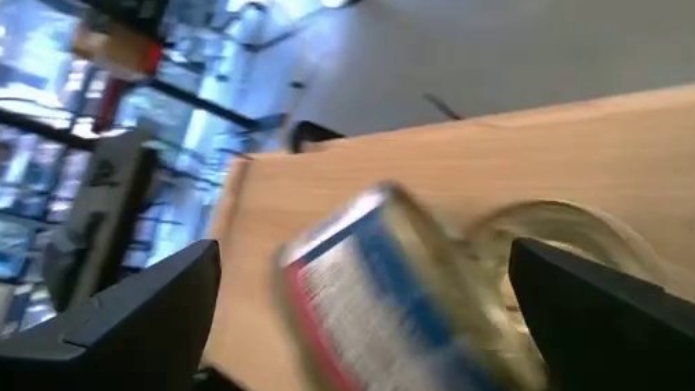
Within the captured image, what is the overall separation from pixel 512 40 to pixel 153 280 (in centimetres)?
162.7

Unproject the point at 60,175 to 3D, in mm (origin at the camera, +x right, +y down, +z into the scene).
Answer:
(-2093, -144, 3104)

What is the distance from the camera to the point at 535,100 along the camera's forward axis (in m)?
1.360

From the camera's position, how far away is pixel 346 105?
6.986 feet

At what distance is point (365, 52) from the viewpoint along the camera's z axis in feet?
7.044

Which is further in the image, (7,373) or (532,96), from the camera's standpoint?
(532,96)

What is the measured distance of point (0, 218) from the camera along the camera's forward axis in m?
2.896

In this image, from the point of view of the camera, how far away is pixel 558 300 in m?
0.089

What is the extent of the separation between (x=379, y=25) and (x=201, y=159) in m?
1.774

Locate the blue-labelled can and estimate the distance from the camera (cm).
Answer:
(409, 304), 14.7 cm

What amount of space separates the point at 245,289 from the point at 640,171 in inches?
12.18

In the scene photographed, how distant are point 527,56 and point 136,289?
1.556 metres

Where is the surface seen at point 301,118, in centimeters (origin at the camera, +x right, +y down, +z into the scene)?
(-25.7, -42.9, 243.1)

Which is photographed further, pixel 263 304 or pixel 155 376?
pixel 263 304

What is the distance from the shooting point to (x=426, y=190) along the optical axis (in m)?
0.268

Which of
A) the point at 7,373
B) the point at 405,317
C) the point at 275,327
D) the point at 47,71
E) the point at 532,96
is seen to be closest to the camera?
the point at 7,373

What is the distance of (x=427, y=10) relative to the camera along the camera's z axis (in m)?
1.889

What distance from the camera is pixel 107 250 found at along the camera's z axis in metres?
0.879
